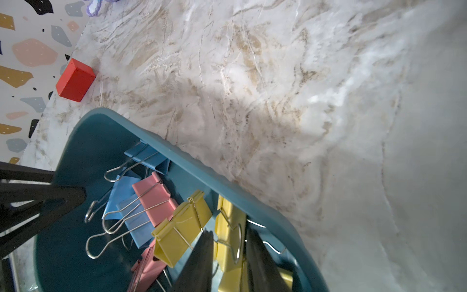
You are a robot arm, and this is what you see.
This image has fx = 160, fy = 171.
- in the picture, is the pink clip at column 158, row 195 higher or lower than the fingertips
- higher
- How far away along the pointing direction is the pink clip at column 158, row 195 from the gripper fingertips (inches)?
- 2.7 in
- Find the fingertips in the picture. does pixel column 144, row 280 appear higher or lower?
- lower
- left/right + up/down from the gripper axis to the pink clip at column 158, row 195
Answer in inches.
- left: 3.0 in and down: 1.3 in
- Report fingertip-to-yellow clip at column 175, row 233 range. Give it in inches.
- 2.0 in
